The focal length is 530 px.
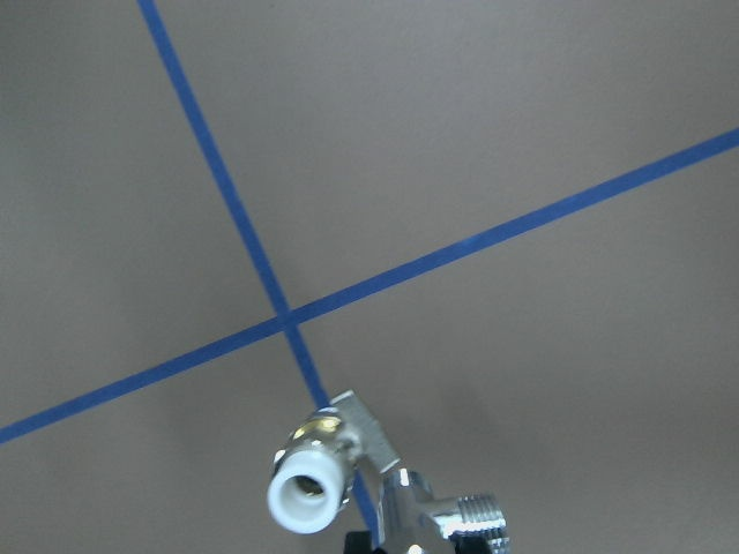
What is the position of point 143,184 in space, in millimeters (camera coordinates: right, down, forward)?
(-148, -60, 349)

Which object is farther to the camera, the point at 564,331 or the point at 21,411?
the point at 21,411

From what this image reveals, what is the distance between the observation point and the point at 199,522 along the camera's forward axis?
1.170 ft

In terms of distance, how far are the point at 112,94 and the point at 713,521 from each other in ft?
1.53

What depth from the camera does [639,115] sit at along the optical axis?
1.039 ft

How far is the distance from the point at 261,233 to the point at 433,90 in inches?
5.52

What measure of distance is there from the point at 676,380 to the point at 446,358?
13.8 cm

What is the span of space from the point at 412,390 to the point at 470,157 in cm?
15.0

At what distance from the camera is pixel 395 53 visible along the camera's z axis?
0.33 m

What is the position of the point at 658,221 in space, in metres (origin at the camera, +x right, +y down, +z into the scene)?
(0.173, -0.033, 0.319)

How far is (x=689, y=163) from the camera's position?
1.034 feet

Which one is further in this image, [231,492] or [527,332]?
[231,492]

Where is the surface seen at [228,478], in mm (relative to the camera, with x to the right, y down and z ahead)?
(-94, 135, 353)

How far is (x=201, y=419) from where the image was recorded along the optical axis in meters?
0.35

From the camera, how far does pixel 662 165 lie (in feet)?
1.04

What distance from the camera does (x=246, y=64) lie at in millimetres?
339

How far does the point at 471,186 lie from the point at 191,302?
0.642ft

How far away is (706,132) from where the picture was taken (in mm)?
313

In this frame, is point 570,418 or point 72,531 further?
point 72,531

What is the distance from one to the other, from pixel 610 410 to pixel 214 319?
25.6 centimetres

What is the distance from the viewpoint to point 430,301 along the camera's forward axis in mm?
335
